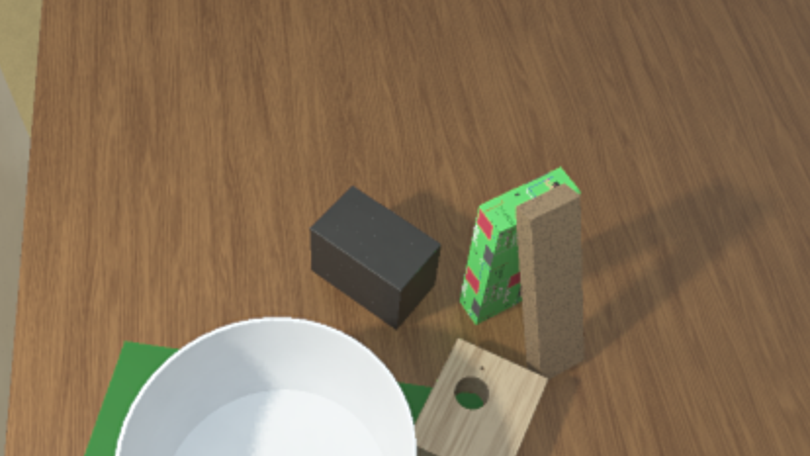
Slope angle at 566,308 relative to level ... 70 deg
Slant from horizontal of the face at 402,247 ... 0 deg
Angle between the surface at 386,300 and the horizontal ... 90 deg
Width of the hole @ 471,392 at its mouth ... 4 cm
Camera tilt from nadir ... 33 deg
